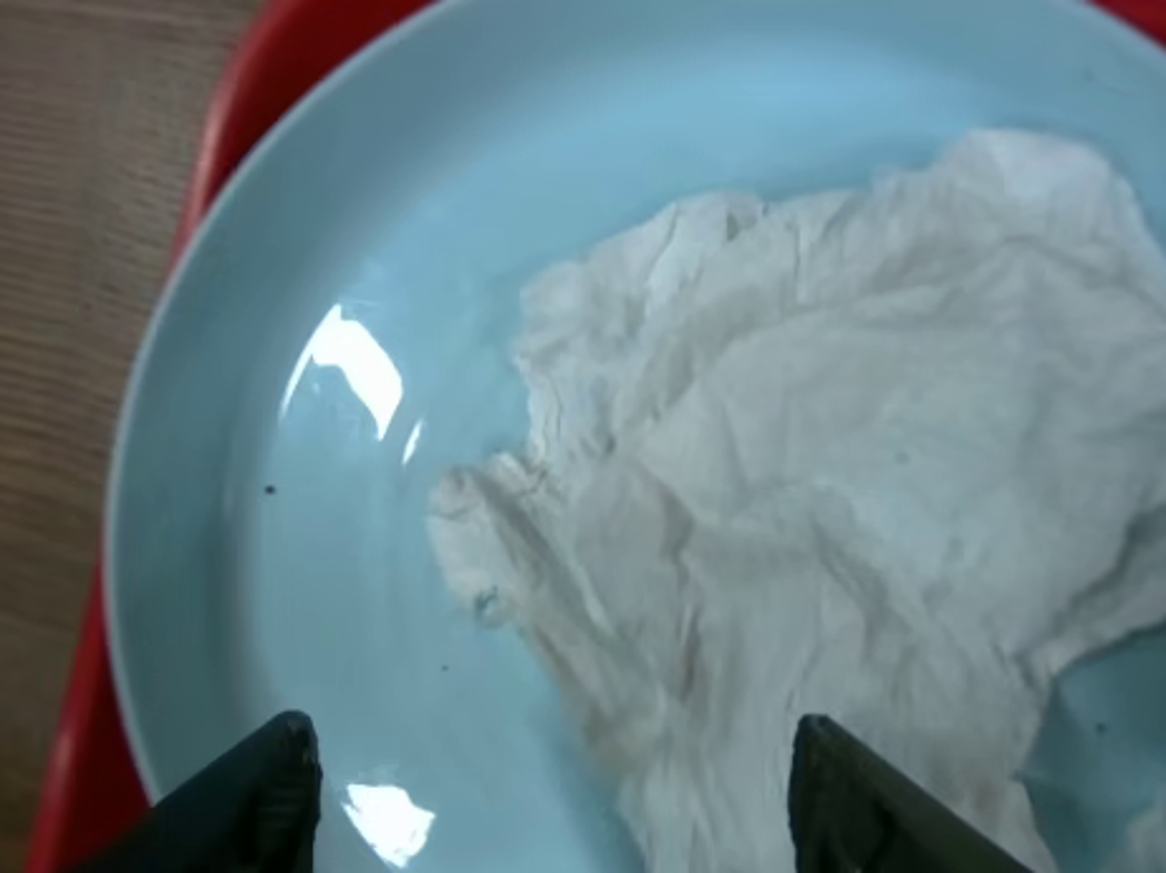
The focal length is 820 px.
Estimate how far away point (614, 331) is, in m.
0.136
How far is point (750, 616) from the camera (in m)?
0.125
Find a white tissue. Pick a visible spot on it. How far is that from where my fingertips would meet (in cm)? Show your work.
Where the fingertips would meet: at (551, 752), depth: about 9.5 cm
White tissue: at (871, 488), depth: about 12.3 cm
Forward = object depth - fingertip depth = 12.3 - 9.5 = 2.8 cm
Right of the fingertips: about 4.8 cm
Down from the fingertips: about -2.9 cm
Total distance = sqrt(forward^2 + right^2 + down^2) = sqrt(2.8^2 + 4.8^2 + (-2.9)^2) = 6.3 cm
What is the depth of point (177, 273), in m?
0.128
